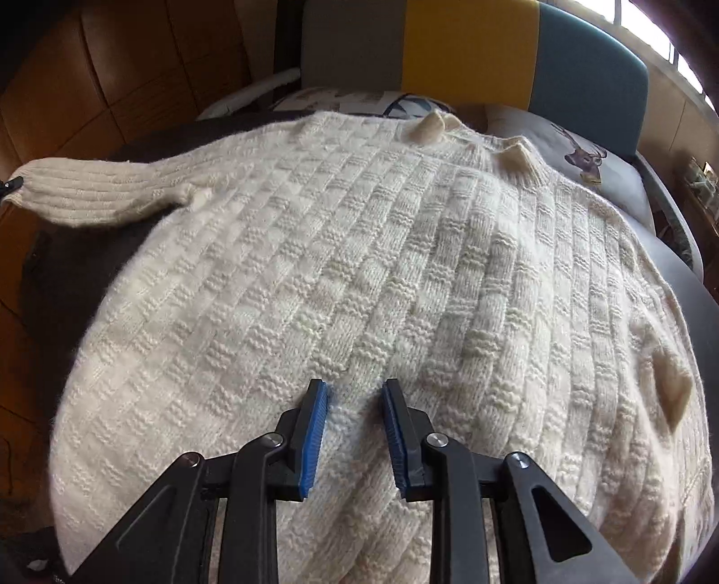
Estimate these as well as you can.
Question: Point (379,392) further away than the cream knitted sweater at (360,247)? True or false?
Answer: false

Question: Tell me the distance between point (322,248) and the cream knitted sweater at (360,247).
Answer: My estimate is 23 millimeters.

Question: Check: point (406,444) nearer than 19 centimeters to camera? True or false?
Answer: true

